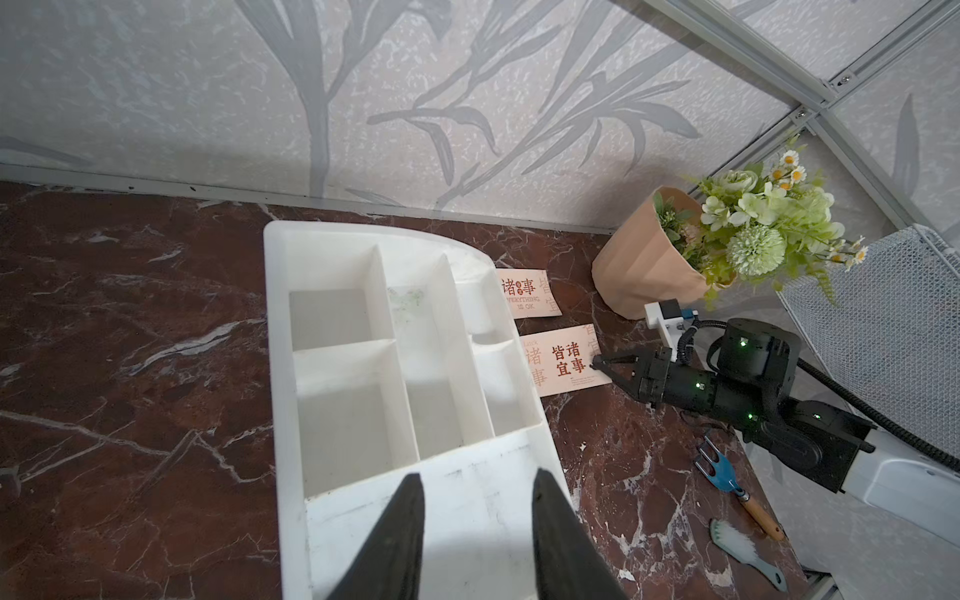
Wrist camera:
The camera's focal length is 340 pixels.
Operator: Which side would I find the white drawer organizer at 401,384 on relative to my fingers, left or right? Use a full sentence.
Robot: To grasp the white drawer organizer at 401,384, the jaws have to slide left.
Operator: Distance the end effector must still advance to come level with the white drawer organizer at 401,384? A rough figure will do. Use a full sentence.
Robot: For the fingertips to be even with the white drawer organizer at 401,384, the arm must advance 3 inches.
